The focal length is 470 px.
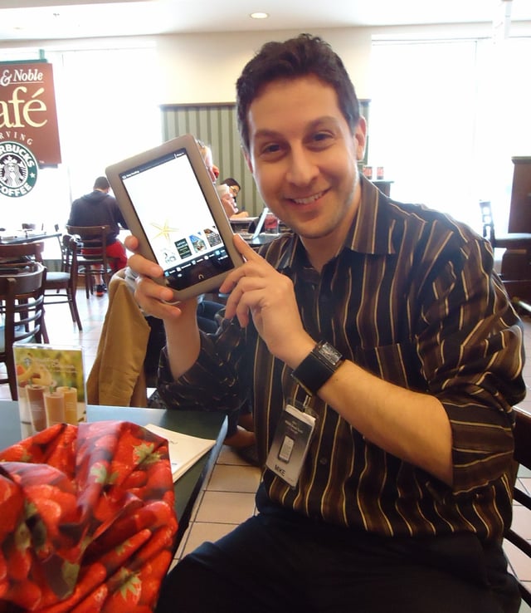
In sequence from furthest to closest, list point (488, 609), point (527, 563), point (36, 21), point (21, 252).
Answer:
point (36, 21) → point (21, 252) → point (527, 563) → point (488, 609)

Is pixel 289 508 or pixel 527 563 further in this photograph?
pixel 527 563

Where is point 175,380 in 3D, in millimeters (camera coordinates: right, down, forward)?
(-203, 165, 1062)

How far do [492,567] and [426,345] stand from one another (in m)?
0.38

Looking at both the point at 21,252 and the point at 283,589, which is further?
the point at 21,252

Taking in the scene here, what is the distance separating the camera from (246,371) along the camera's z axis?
1.12 m

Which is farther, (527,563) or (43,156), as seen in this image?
(43,156)

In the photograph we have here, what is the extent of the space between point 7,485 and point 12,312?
2207 millimetres

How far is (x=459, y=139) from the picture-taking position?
6.56m

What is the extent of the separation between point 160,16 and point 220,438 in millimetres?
6443

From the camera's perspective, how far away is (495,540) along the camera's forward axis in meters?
0.81

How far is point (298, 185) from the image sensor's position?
2.93ft

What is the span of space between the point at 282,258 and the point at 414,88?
645 cm

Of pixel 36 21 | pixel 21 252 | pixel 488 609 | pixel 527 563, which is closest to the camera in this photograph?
pixel 488 609

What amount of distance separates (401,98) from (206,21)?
9.20ft

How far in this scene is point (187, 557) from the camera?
0.90 meters

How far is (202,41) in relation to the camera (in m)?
6.61

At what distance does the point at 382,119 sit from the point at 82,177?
452cm

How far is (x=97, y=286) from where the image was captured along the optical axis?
6.65m

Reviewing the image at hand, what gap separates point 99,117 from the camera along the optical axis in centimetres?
699

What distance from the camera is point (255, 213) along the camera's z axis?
273 inches

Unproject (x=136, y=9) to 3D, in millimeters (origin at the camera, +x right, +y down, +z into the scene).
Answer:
(-1564, -3595, 5719)

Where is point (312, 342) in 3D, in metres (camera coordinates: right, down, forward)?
(0.08, 0.06, 0.80)
